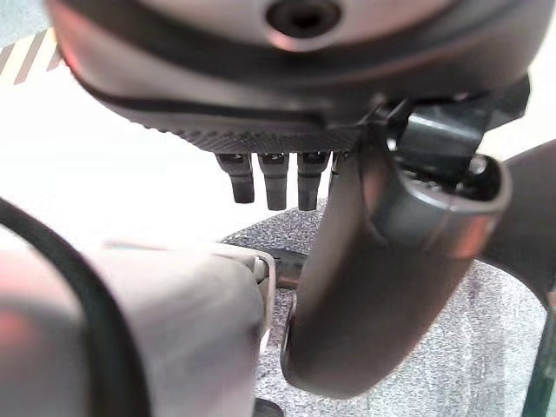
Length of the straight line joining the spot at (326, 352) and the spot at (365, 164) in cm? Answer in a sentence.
Measured in 3D, the distance from the spot at (326, 352) to the spot at (365, 164) is 6.4 centimeters.
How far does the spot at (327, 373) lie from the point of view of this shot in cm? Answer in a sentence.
The distance from the camera to the spot at (327, 373) comes out to 9.5 centimeters.
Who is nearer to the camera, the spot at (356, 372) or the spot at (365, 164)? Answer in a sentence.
Out of the spot at (356, 372) and the spot at (365, 164), closest to the camera is the spot at (365, 164).
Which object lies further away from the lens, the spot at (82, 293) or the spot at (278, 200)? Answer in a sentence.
Out of the spot at (82, 293) and the spot at (278, 200), the one further from the camera is the spot at (278, 200).
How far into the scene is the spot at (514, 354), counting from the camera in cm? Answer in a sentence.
From the lens, the spot at (514, 354) is about 55.5 centimeters away.
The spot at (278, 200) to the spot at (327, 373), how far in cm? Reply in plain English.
Straight-line distance, the spot at (278, 200) to the spot at (327, 373): 10.9 centimeters.
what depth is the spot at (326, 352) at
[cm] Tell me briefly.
The depth of the spot at (326, 352) is 8.9 centimeters.
